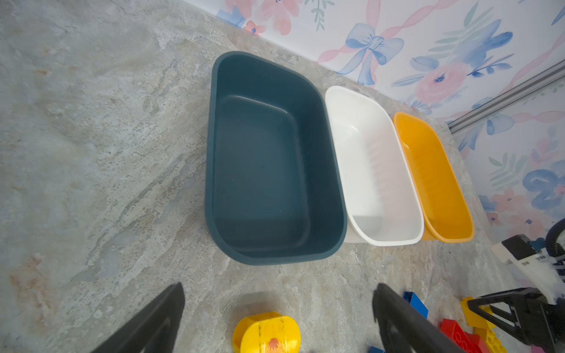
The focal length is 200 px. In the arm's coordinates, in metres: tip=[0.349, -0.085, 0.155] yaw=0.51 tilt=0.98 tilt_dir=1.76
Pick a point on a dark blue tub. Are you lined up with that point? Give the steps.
Dark blue tub: at (277, 218)
Going straight down, the gripper lands at: (219, 288)
Gap right in the image: about 0.067 m
Gap up in the image: about 0.077 m
Image right, in the arm's axes = (cos(yaw), sin(yaw)) = (cos(0.51), sin(0.51)) = (0.873, 0.488)
Image up, in the arm's axes = (-sin(yaw), cos(yaw)) = (-0.488, 0.873)
Move = gap right * image right + gap up * image up = 0.067 * (0.873, 0.488) + 0.077 * (-0.488, 0.873) = (0.021, 0.100) m
New position = tip + move = (0.349, -0.085) + (0.021, 0.100) = (0.370, 0.015) m
Length of the move = sqrt(0.021^2 + 0.100^2) = 0.102 m
Lined up (within 0.02 m)? 0.102 >= 0.02, so no
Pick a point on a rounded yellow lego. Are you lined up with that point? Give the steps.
Rounded yellow lego: at (267, 332)
Going straight down, the gripper lands at: (219, 288)
Gap right in the image: about 0.045 m
Gap up in the image: about -0.037 m
Image right, in the arm's axes = (cos(yaw), sin(yaw)) = (cos(0.51), sin(0.51)) = (0.873, 0.488)
Image up, in the arm's axes = (-sin(yaw), cos(yaw)) = (-0.488, 0.873)
Move = gap right * image right + gap up * image up = 0.045 * (0.873, 0.488) + (-0.037) * (-0.488, 0.873) = (0.057, -0.010) m
New position = tip + move = (0.349, -0.085) + (0.057, -0.010) = (0.406, -0.095) m
Length of the move = sqrt(0.057^2 + (-0.010)^2) = 0.058 m
Lined up (within 0.02 m)? 0.058 >= 0.02, so no
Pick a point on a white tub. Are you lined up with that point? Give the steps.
White tub: at (385, 218)
Going straight down, the gripper lands at: (219, 288)
Gap right in the image: about 0.280 m
Gap up in the image: about 0.100 m
Image right, in the arm's axes = (cos(yaw), sin(yaw)) = (cos(0.51), sin(0.51)) = (0.873, 0.488)
Image up, in the arm's axes = (-sin(yaw), cos(yaw)) = (-0.488, 0.873)
Move = gap right * image right + gap up * image up = 0.280 * (0.873, 0.488) + 0.100 * (-0.488, 0.873) = (0.196, 0.224) m
New position = tip + move = (0.349, -0.085) + (0.196, 0.224) = (0.545, 0.139) m
Length of the move = sqrt(0.196^2 + 0.224^2) = 0.298 m
Lined up (within 0.02 m)? 0.298 >= 0.02, so no
